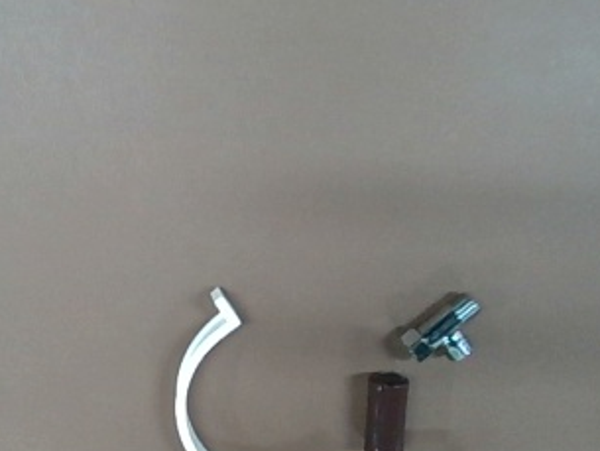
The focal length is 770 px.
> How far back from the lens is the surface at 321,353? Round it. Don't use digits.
fifty-eight centimetres
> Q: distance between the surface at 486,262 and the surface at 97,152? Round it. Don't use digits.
twenty-nine centimetres
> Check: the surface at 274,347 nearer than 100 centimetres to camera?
yes
